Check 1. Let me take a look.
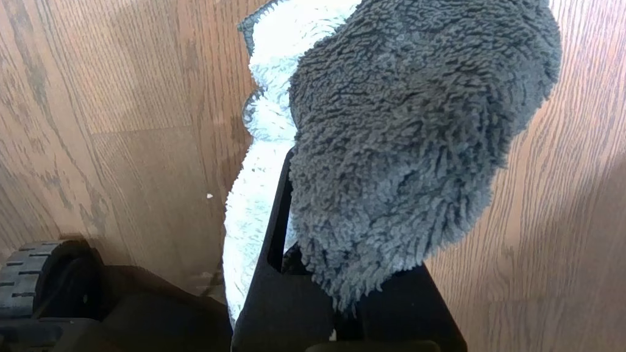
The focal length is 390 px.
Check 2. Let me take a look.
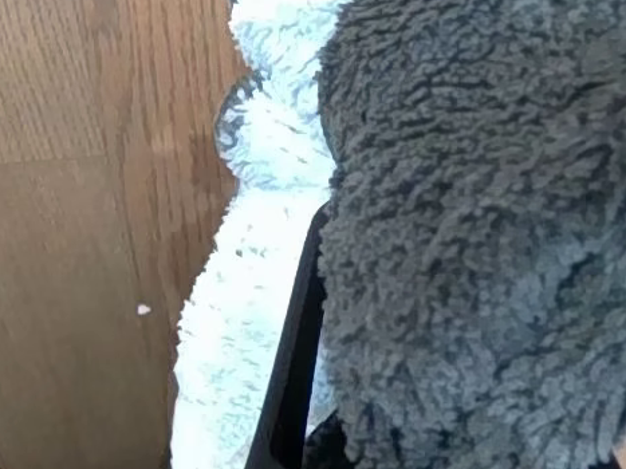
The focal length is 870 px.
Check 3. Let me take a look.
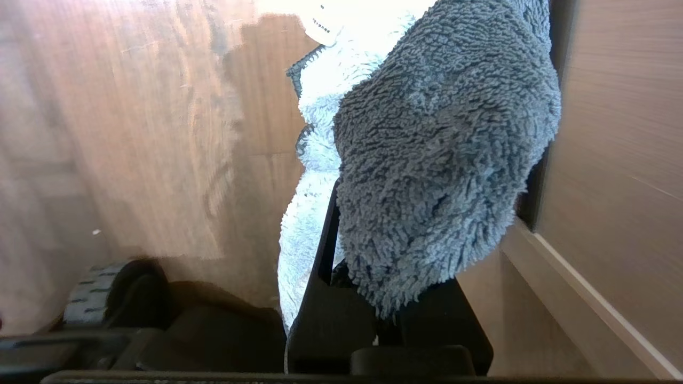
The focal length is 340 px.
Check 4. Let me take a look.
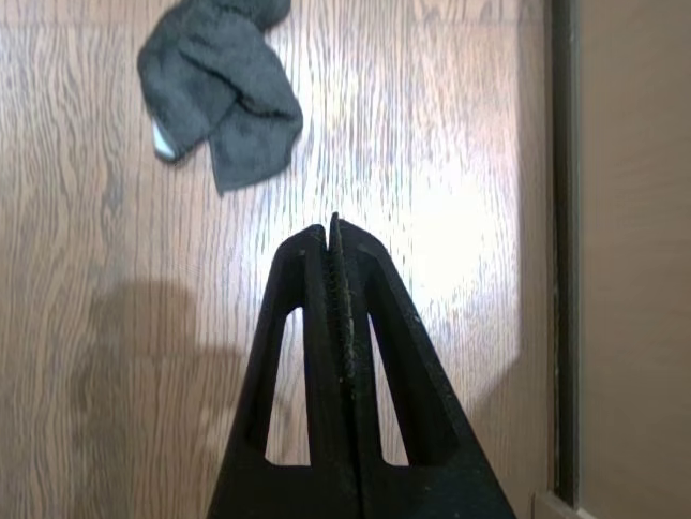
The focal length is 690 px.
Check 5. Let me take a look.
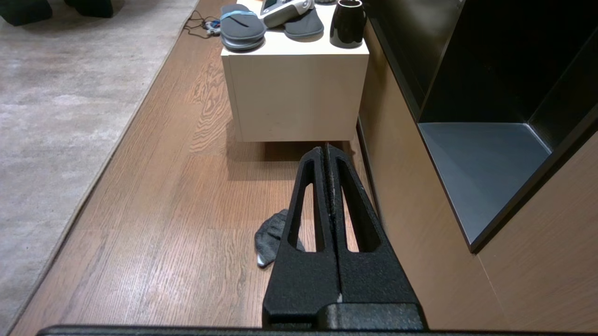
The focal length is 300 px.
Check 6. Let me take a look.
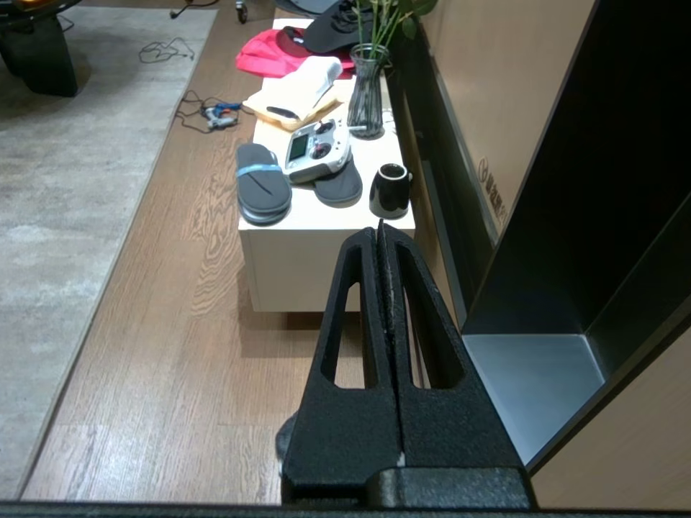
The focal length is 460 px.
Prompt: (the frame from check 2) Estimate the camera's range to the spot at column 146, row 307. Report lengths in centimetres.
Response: The distance between the lens and the spot at column 146, row 307 is 51.1 centimetres.

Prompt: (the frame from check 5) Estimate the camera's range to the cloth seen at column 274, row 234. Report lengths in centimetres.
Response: The distance from the camera to the cloth seen at column 274, row 234 is 81.4 centimetres.

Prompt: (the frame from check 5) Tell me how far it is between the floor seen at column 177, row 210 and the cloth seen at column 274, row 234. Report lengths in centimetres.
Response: The segment joining the floor seen at column 177, row 210 and the cloth seen at column 274, row 234 has a length of 32.3 centimetres.

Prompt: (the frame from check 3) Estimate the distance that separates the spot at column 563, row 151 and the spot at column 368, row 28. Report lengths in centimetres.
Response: The segment joining the spot at column 563, row 151 and the spot at column 368, row 28 has a length of 33.5 centimetres.

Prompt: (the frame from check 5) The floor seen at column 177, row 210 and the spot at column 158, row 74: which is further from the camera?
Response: As for the floor seen at column 177, row 210 and the spot at column 158, row 74, the farther away is the spot at column 158, row 74.

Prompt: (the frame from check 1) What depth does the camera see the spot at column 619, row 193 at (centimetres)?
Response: Seen from the camera, the spot at column 619, row 193 lies at a depth of 54.8 centimetres.

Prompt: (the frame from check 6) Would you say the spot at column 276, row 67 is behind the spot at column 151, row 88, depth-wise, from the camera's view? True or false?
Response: false

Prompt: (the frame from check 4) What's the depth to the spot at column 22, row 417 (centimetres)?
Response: The z-distance from the camera to the spot at column 22, row 417 is 56.8 centimetres.

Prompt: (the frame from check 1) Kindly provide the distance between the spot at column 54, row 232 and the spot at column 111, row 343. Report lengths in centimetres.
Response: Going straight from the spot at column 54, row 232 to the spot at column 111, row 343 covers 26.3 centimetres.

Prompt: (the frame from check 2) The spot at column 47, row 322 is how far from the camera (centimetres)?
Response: In camera coordinates, the spot at column 47, row 322 has a depth of 51.4 centimetres.

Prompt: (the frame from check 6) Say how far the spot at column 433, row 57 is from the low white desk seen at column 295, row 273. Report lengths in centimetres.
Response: Straight-line distance, the spot at column 433, row 57 to the low white desk seen at column 295, row 273: 62.0 centimetres.

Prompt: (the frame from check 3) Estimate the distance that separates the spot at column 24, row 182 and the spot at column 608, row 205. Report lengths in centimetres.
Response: A straight line from the spot at column 24, row 182 to the spot at column 608, row 205 would be 71.2 centimetres long.

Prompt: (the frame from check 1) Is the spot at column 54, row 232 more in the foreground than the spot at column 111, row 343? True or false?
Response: false

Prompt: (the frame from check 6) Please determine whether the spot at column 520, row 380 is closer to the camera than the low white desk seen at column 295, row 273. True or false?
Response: true

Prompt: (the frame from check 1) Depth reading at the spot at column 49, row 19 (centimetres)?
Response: Along the camera's viewing axis, the spot at column 49, row 19 is 40.1 centimetres out.

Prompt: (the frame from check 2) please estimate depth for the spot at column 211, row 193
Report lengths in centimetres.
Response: The depth at the spot at column 211, row 193 is 48.2 centimetres.

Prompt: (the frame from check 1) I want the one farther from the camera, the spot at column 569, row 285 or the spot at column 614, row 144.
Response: Between the spot at column 569, row 285 and the spot at column 614, row 144, the more distant from the lens is the spot at column 569, row 285.

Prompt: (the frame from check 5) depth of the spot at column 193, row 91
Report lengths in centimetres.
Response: Seen from the camera, the spot at column 193, row 91 lies at a depth of 135.6 centimetres.

